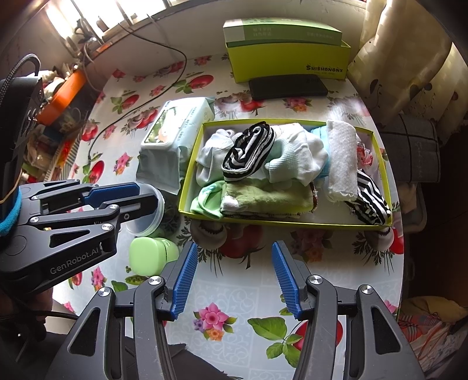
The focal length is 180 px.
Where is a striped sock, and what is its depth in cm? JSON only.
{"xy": [369, 198], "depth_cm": 17.0}
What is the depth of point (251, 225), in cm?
23.6
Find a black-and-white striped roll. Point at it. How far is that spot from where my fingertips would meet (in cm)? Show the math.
Where the fingertips would meet: pixel (235, 248), depth ≈ 12.9 cm
Black-and-white striped roll: pixel (248, 150), depth ≈ 19.2 cm
Forward = object depth - fingertip depth = 19.2 - 12.9 = 6.3 cm
Right of the fingertips ≈ 1.5 cm
Down from the fingertips ≈ -8.9 cm
Total distance = √(forward² + right² + down²) = √(6.3² + 1.5² + (-8.9)²) = 11.0 cm
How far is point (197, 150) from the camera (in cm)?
26.5
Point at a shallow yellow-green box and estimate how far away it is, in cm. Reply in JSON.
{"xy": [190, 172], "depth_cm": 24.8}
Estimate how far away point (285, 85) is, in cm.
31.1
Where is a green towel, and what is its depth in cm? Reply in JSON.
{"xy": [263, 197], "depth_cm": 19.2}
